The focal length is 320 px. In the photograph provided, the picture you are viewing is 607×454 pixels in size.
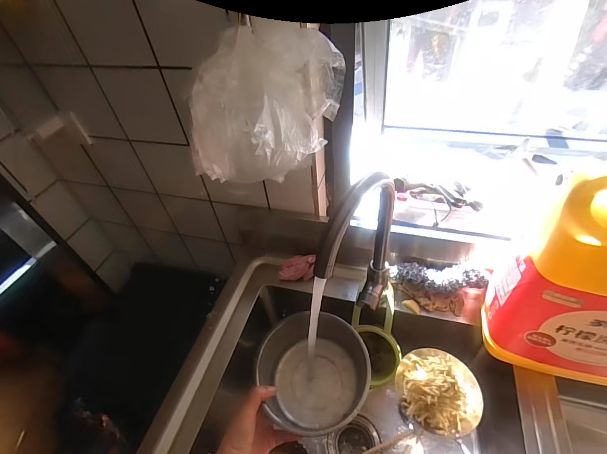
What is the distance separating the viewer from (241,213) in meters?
0.70

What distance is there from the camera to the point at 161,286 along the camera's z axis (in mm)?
985

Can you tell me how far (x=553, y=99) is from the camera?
72.7cm

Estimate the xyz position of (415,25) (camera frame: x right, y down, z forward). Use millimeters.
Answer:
(280, -504, 795)

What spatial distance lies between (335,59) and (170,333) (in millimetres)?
920

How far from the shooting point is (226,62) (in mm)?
391

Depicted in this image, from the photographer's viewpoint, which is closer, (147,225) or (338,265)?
(338,265)

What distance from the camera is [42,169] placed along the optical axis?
0.76 m

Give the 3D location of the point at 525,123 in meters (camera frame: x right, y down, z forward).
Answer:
(0.537, -0.250, 0.770)

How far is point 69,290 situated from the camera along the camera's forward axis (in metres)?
1.12

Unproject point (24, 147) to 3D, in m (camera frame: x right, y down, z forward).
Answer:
(-0.615, -0.177, 0.702)

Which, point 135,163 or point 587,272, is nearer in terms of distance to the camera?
point 587,272

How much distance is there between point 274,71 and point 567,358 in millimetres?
580

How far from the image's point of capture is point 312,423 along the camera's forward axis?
0.48 m

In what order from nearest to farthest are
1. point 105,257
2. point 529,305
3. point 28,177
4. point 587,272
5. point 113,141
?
point 587,272
point 529,305
point 113,141
point 28,177
point 105,257

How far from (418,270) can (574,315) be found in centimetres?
23.9

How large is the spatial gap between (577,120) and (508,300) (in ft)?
1.80

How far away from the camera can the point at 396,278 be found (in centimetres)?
62.3

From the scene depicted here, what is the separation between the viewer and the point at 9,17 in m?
0.47

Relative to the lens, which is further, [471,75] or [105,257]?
[105,257]

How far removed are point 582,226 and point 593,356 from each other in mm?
224

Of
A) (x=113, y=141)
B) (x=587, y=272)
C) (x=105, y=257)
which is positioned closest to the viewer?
(x=587, y=272)

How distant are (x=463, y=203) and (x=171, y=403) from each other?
0.63 meters
